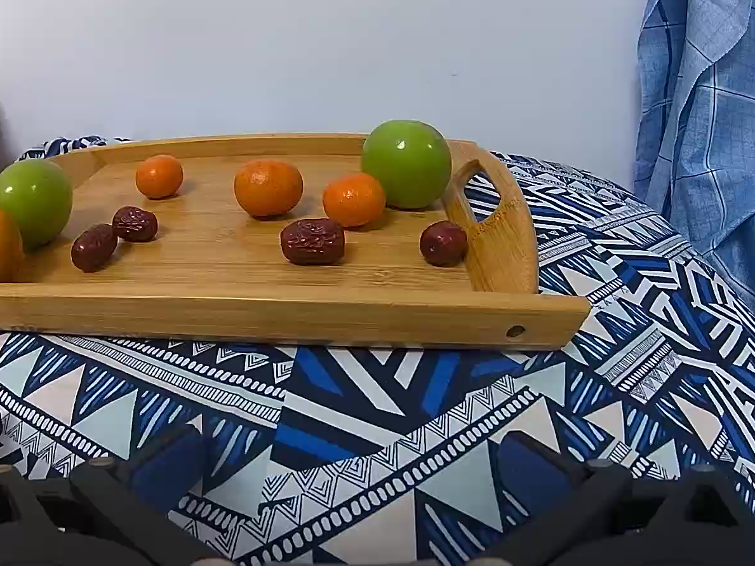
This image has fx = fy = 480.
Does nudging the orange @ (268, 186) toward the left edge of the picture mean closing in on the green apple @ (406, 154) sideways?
no
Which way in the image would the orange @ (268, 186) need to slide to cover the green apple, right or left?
right
